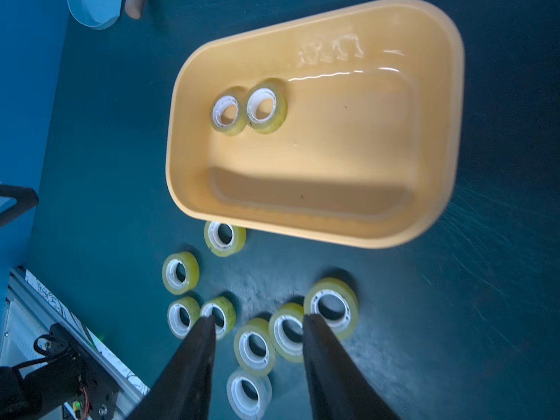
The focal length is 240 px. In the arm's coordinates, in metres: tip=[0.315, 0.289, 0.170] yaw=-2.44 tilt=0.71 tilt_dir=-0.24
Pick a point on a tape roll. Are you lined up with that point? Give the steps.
Tape roll: at (329, 286)
Spot straight below the gripper: (324, 271)
Error right in the picture ~ 0.007 m
Error up in the picture ~ -0.010 m
Picture right, in the arm's axes = (cos(yaw), sin(yaw)) = (cos(-2.44), sin(-2.44)) = (-0.764, -0.645)
Picture up, in the arm's axes = (-sin(yaw), cos(yaw)) = (0.645, -0.764)
Move = error right * picture right + error up * picture up = 0.007 * (-0.764, -0.645) + (-0.010) * (0.645, -0.764) = (-0.012, 0.003) m
New position = tip + move = (0.315, 0.289) + (-0.012, 0.003) = (0.303, 0.292) m
Distance to move = sqrt((-0.012)**2 + 0.003**2) = 0.012 m
Lined up (within 0.02 m)? 0.012 < 0.02, so yes
